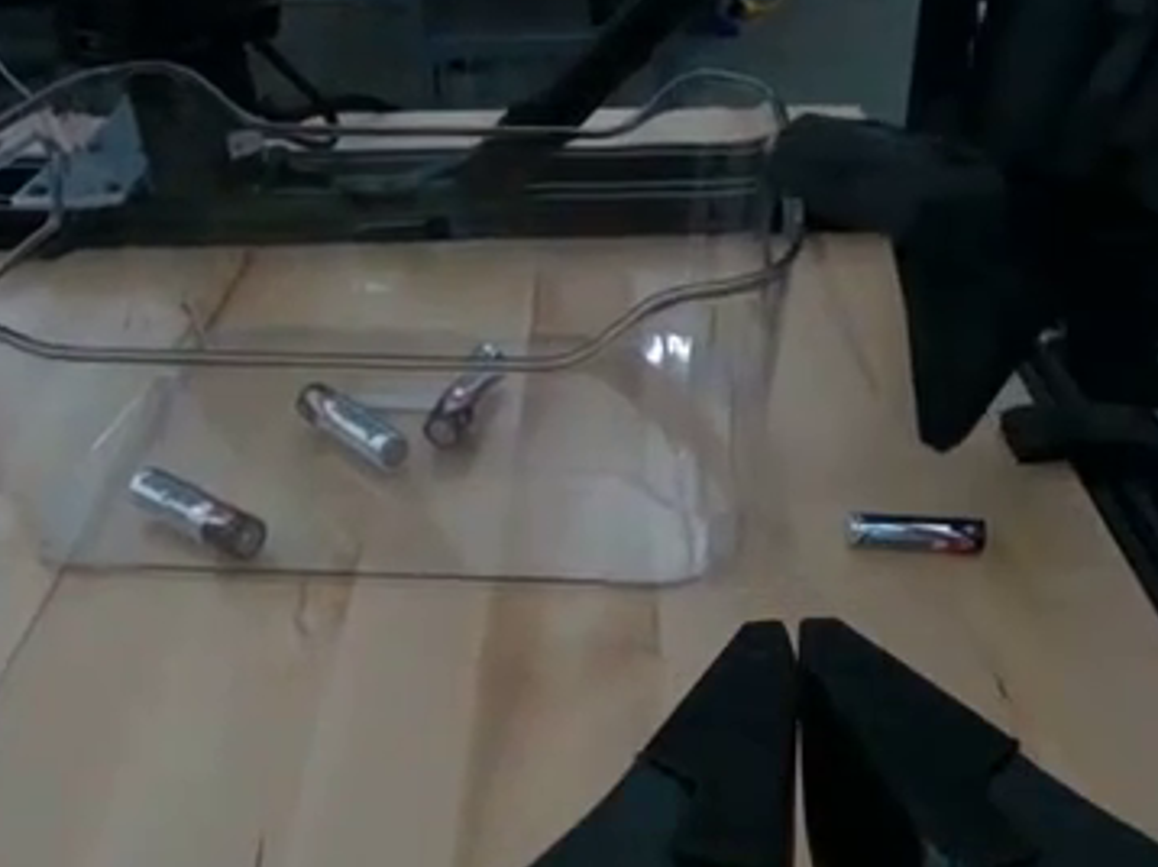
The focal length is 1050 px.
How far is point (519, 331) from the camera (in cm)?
44.2
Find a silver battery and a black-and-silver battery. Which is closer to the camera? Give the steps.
Silver battery: at (341, 415), depth ≈ 27.5 cm
Black-and-silver battery: at (218, 525), depth ≈ 31.0 cm
Compare the depths: 27.5 < 31.0
Closer to the camera: silver battery
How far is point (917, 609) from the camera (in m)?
0.315
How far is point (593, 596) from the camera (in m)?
0.319
